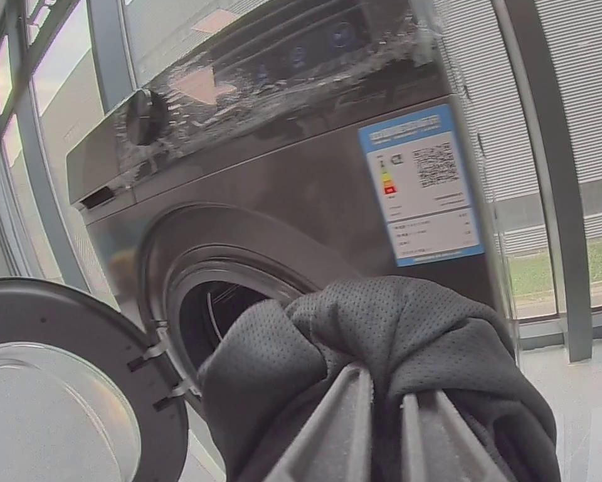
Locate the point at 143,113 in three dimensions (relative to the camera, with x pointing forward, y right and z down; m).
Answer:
(0.317, -0.168, -0.125)

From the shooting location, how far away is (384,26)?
0.174 metres

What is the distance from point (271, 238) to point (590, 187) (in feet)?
2.839

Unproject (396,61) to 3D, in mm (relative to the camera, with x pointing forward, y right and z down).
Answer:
(182, 57, -115)

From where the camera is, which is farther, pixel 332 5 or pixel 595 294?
pixel 595 294

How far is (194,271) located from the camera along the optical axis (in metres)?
0.396

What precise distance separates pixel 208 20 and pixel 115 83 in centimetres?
53.3

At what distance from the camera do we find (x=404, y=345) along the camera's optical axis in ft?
0.269

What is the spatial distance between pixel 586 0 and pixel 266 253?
2.981 ft

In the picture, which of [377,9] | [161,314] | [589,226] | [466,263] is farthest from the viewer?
[589,226]

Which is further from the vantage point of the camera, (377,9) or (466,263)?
(466,263)

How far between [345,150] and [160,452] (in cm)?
56.5

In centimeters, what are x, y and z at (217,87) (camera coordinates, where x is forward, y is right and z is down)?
(26.6, -7.7, -12.9)

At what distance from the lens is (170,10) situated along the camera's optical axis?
1149 millimetres

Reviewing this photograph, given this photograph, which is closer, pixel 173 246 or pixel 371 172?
pixel 371 172

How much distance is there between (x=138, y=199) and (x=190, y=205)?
0.098 m

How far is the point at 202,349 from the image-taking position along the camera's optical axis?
0.522m

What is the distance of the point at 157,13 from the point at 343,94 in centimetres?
146.6

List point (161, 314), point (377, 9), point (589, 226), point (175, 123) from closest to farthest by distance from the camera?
point (377, 9), point (175, 123), point (161, 314), point (589, 226)

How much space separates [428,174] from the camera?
0.675 feet

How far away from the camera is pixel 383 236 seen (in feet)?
0.797

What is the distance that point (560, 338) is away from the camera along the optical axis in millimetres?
816

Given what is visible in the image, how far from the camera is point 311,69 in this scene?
0.690 ft
